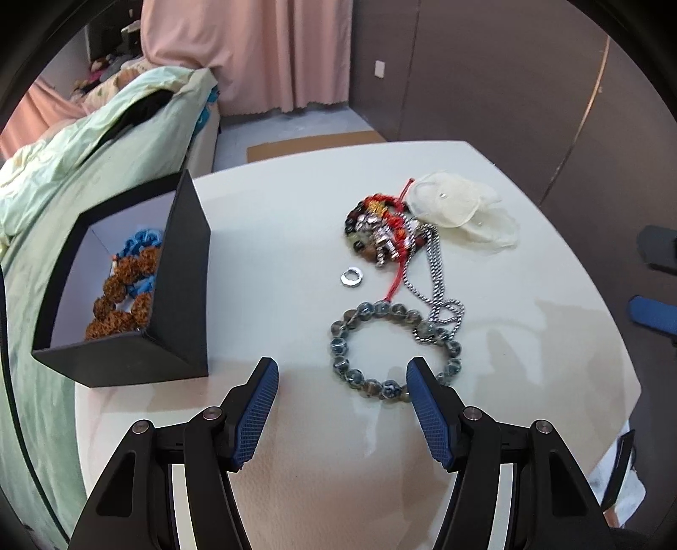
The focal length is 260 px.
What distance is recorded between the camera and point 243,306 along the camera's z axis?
0.486 feet

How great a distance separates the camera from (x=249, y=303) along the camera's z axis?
0.490ft

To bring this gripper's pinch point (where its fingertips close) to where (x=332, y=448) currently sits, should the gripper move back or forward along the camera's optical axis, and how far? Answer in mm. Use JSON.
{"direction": "back", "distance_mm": 22}

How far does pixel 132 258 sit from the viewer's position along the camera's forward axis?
0.427 feet

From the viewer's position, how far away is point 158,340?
0.268 ft

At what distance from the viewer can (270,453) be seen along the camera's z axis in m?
0.11

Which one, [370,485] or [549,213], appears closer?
[370,485]

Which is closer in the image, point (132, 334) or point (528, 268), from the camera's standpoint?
point (132, 334)

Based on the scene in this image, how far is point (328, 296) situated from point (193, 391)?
0.10m

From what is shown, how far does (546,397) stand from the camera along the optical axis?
0.12 metres

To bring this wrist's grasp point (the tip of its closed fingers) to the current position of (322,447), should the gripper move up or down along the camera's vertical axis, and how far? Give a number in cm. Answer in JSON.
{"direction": "down", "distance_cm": 3.8}

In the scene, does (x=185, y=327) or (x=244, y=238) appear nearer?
(x=185, y=327)

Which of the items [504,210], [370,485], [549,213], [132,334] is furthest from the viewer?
[549,213]

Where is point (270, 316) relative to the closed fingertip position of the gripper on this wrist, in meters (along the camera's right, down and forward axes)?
(-0.040, -0.022, 0.015)

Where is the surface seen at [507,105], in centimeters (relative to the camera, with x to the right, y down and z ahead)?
(43.5, -49.4, 43.9)

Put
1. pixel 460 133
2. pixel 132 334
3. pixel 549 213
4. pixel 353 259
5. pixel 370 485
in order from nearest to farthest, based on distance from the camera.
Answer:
pixel 132 334 → pixel 370 485 → pixel 353 259 → pixel 549 213 → pixel 460 133

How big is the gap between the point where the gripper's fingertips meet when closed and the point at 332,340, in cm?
1.3

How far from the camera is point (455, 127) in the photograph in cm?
66.4

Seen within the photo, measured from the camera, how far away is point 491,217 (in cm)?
18.6

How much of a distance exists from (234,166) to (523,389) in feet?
4.06

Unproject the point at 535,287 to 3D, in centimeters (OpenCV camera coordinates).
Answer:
(15.0, -0.6, 15.9)

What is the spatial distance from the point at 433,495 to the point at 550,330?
13.5 centimetres

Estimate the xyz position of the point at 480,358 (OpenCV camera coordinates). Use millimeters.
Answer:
(81, 38, 133)

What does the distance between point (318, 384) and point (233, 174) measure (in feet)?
0.70

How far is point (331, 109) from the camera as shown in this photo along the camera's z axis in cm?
138.8

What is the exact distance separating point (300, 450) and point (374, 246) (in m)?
0.13

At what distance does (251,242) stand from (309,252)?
0.142 feet
